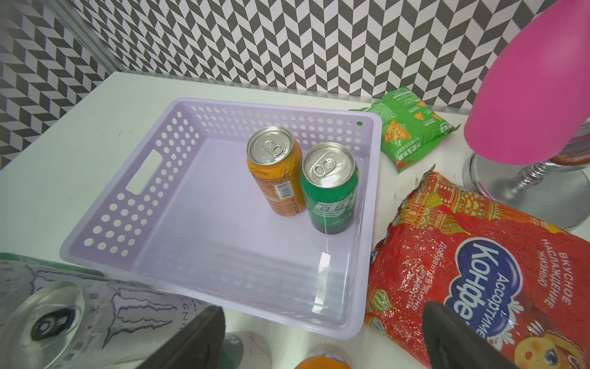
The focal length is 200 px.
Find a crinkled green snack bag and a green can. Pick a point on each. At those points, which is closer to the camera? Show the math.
Crinkled green snack bag: pixel (414, 128), depth ≈ 34.3 cm
Green can: pixel (330, 169), depth ≈ 21.3 cm
Depths: 21.3 < 34.3
Answer: green can
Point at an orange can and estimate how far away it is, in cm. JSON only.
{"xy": [273, 150], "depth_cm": 23.1}
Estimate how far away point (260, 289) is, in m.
0.270
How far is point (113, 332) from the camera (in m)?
0.151
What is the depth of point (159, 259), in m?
0.299
